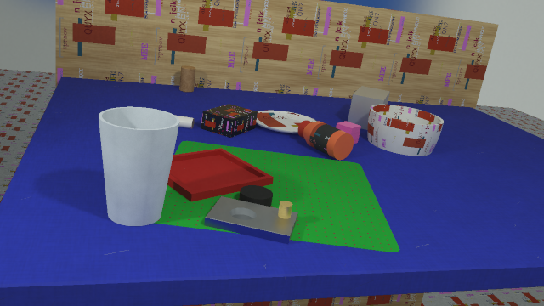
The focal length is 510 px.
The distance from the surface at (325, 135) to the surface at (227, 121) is 15.9 centimetres.
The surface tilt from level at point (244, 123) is 90 deg.
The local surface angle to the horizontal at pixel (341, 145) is 90 deg.
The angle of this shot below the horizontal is 19 deg.
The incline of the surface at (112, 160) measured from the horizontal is 84 deg.
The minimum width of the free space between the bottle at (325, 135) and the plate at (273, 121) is 1.4 centimetres.
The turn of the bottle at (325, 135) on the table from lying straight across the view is 52 deg.
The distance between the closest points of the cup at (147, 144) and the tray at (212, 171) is 4.1 centimetres.
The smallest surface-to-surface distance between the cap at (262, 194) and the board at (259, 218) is 0.5 centimetres.
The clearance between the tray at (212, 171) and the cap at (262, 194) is 1.3 centimetres.
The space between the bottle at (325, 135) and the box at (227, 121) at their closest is 8.4 centimetres.
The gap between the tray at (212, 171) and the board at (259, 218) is 1.8 centimetres.
